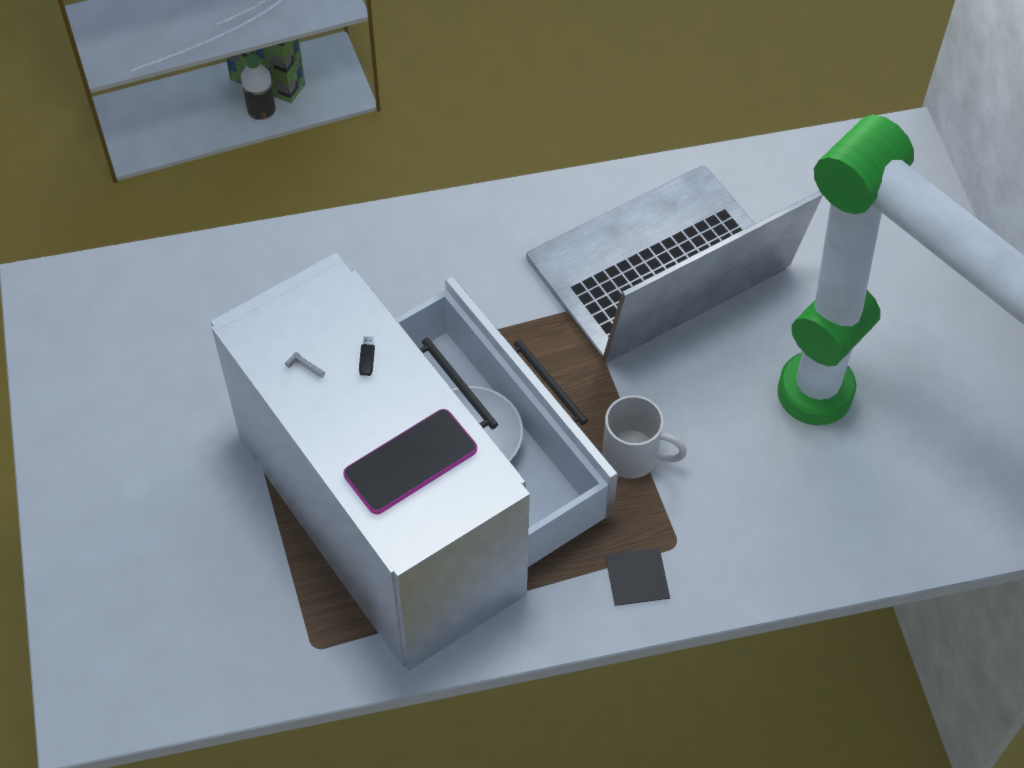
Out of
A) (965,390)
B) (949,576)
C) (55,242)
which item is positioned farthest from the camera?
(55,242)

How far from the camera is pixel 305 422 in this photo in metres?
1.992

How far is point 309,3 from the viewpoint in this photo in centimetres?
359.3

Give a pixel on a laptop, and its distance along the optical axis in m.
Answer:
(655, 245), 2.445 m

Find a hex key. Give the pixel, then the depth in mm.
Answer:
[304,363], 2026 mm

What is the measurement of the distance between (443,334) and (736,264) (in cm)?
40.7

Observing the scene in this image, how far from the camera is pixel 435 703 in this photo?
10.152 ft

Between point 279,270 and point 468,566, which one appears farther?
point 279,270

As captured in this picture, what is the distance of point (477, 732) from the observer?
120.72 inches

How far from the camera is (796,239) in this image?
2353 millimetres

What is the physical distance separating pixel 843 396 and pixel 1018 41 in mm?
515

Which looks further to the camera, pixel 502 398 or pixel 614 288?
pixel 614 288

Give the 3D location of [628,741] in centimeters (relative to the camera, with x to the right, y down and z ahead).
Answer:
(20.6, 63.3, 305.9)

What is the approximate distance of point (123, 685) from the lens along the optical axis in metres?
2.107

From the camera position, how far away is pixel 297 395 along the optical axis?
2011 mm

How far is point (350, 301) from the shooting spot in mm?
2082

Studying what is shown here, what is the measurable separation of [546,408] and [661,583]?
26.4 centimetres

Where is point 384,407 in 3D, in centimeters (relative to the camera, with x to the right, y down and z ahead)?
(-14.8, 2.7, 200.3)

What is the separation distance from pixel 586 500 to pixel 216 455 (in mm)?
506
